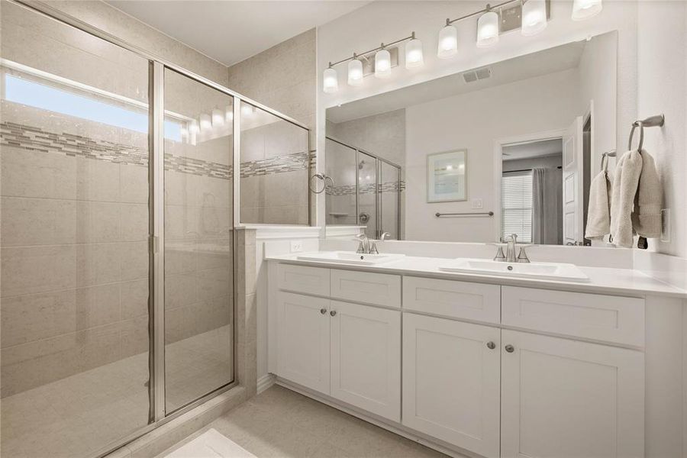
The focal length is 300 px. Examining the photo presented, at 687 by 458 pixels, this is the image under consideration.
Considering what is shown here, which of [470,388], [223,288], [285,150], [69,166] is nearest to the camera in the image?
[470,388]

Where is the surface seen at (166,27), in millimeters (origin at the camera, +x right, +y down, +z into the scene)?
(-1476, -1687, 2469)

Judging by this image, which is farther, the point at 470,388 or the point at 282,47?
the point at 282,47

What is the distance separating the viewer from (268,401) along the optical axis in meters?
1.87

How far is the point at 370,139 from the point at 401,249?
0.87m

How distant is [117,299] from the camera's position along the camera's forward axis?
1.61 m

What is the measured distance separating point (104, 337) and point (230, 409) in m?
0.82

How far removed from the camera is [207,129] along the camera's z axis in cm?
184

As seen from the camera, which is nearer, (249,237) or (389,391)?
(389,391)

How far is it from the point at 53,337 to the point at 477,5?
121 inches

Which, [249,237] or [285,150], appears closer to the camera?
[249,237]

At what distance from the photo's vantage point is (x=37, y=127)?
4.84 feet

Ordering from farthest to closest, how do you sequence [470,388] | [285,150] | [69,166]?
[285,150] > [69,166] > [470,388]

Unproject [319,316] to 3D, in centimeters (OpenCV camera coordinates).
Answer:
(-14, 52, 175)

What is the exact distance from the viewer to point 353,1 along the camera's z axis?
7.38 feet

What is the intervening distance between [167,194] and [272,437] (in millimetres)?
1418

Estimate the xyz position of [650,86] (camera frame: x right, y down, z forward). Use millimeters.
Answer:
(1348, -625, 1297)

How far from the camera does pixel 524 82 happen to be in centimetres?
171

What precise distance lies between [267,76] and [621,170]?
2.77 metres

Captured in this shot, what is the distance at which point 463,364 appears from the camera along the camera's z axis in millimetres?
1312

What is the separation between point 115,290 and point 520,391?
6.62 ft

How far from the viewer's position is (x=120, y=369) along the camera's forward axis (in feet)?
5.16

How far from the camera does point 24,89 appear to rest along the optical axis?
1381 mm
